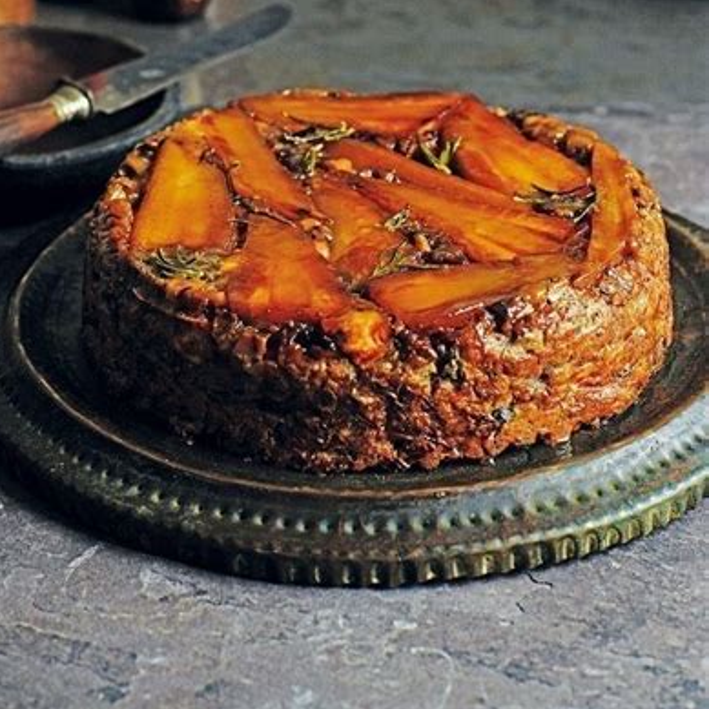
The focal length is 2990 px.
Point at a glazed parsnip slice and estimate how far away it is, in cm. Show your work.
Pixel: (445, 188)
Opposite edges: (330, 144), (571, 234)
Span in pixels = √((571 − 330)² + (234 − 144)²) = 257 px
Physical span ≈ 9.7 cm
Distance = focal length × physical span ÷ span in pixels = 2990 × 9.7 ÷ 257 = 112.9 cm
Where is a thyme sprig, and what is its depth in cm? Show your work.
Pixel: (186, 265)
Opposite edges: (146, 259), (221, 267)
Span in pixels = √((221 − 146)² + (267 − 259)²) = 75 px
Physical span ≈ 2.7 cm
Distance = focal length × physical span ÷ span in pixels = 2990 × 2.7 ÷ 75 = 107.6 cm
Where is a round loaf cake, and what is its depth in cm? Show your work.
Pixel: (374, 283)
Opposite edges: (84, 283), (669, 283)
Span in pixels = 669 − 84 = 585 px
Physical span ≈ 21.0 cm
Distance = focal length × physical span ÷ span in pixels = 2990 × 21.0 ÷ 585 = 107.3 cm
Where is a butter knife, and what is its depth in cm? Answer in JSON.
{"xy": [62, 106], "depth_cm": 123.2}
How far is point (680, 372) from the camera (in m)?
1.115
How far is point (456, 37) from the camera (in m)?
1.516
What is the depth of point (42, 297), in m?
1.174
